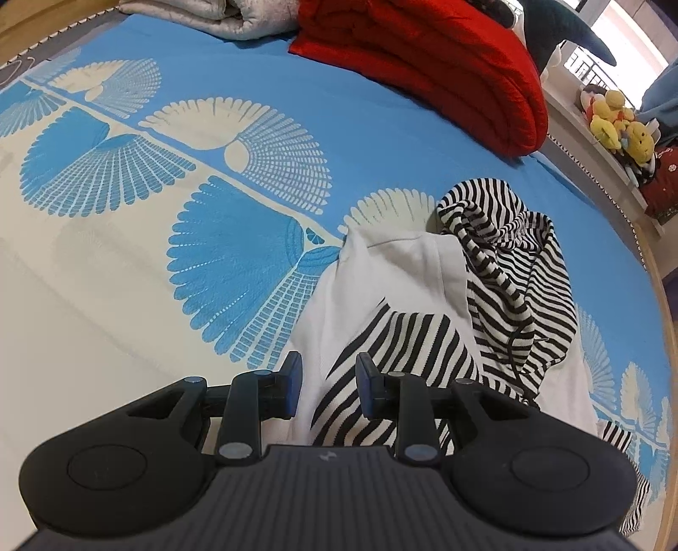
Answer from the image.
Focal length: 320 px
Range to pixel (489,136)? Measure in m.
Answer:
0.570
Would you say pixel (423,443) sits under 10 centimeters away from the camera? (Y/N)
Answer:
Y.
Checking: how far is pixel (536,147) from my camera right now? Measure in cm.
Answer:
55.0
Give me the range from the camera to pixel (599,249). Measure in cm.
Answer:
59.9
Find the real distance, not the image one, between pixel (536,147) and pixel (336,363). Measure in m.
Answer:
0.655
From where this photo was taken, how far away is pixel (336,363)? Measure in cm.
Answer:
26.5
